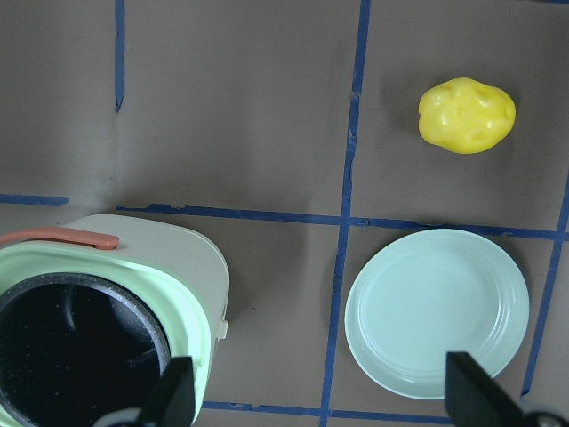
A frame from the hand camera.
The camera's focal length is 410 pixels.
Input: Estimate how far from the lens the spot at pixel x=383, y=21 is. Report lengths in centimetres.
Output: Roughly 40.9 cm.
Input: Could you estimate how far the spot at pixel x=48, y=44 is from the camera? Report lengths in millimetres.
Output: I'd estimate 416 mm.
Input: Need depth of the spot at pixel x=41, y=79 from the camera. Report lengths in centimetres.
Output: Close to 42.3 cm.
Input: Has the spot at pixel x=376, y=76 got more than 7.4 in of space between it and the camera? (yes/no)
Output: yes
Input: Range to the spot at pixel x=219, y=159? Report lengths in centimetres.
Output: I'd say 43.8 cm.
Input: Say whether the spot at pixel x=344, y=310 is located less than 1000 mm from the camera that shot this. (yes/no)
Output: yes
